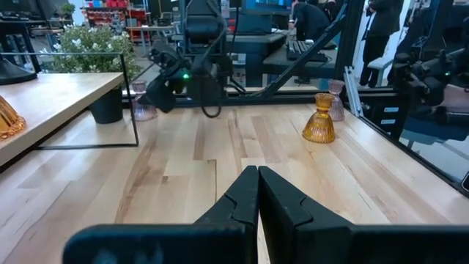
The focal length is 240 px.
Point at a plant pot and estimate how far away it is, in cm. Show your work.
Pixel: (106, 109)
Endpoints: (93, 116), (122, 102)
Apparent size = sqrt((122 - 93)**2 + (116 - 102)**2) = 32 px
True size ~ 7.4 cm
Distance = focal length * true size / apparent size = 240 * 7.4 / 32 = 55.5 cm
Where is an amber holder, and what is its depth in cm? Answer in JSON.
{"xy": [12, 121], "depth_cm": 20.3}
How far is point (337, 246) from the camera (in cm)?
3.9
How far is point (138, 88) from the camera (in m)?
0.56
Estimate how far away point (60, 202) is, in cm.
33.6
